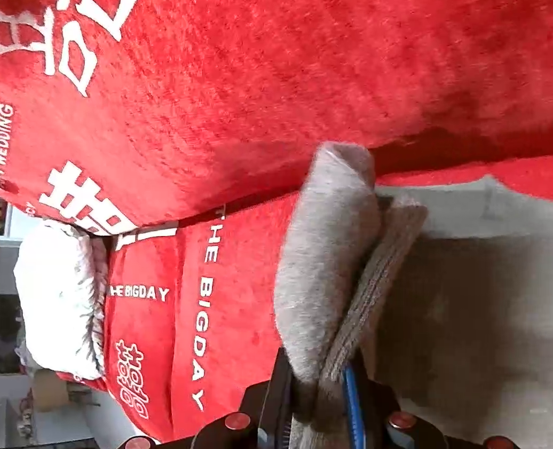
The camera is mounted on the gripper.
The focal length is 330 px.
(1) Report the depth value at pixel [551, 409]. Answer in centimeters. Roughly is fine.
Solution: Close to 12 centimeters.
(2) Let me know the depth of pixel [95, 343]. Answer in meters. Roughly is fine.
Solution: It's about 0.75 meters away.
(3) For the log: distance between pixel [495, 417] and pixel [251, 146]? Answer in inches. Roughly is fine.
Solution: approx 10 inches
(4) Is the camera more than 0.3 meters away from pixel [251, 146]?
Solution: nope
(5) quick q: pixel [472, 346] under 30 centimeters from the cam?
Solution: yep
